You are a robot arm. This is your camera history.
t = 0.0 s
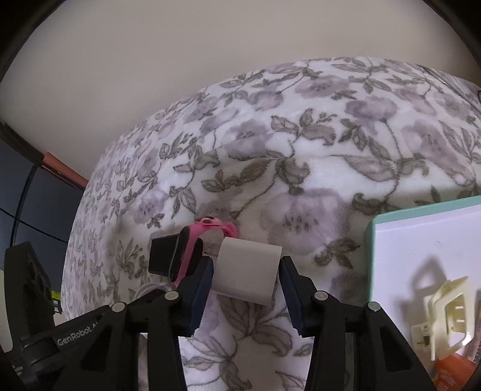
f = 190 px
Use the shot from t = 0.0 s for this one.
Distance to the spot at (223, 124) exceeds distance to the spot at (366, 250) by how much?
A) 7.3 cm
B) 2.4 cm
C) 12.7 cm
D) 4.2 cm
C
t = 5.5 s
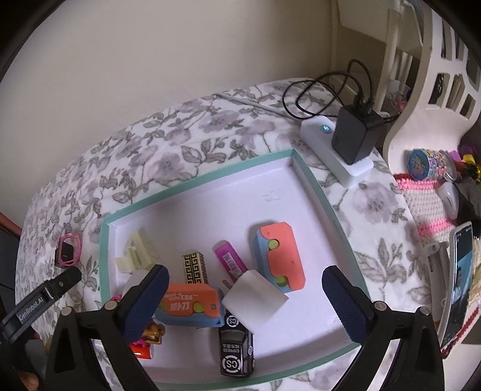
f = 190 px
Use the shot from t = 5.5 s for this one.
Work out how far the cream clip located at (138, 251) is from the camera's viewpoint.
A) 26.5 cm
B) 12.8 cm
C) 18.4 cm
C
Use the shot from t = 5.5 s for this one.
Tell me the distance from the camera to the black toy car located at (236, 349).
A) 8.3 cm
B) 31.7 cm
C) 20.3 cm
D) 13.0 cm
D
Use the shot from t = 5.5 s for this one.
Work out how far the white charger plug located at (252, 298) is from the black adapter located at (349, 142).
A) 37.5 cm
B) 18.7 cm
B
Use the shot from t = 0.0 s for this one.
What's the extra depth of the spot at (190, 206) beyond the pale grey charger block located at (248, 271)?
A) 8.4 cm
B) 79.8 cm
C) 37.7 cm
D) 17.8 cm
A
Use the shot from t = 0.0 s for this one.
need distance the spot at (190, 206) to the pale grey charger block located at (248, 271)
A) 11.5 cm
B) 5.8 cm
A
